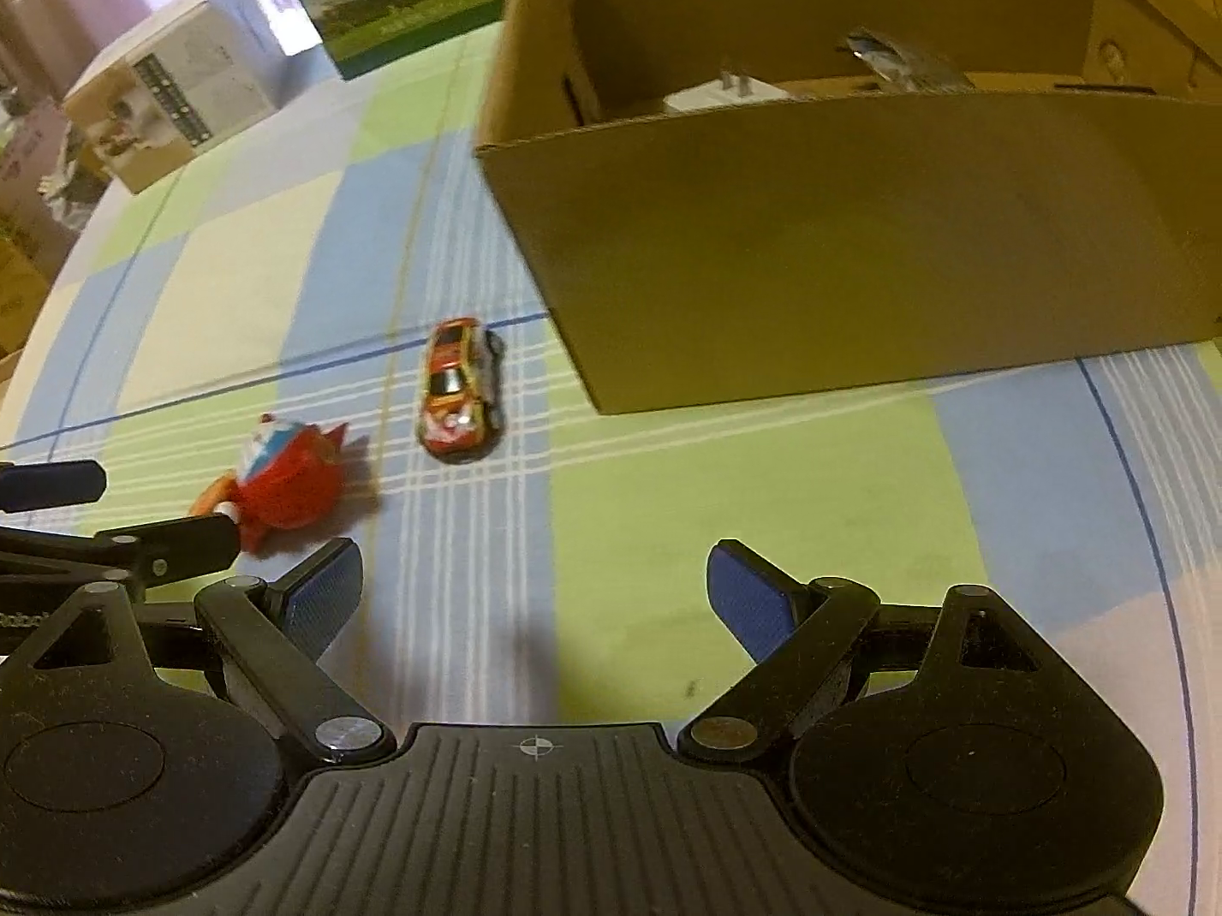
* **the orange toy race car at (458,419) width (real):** 30 millimeters
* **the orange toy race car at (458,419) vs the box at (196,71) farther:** the box
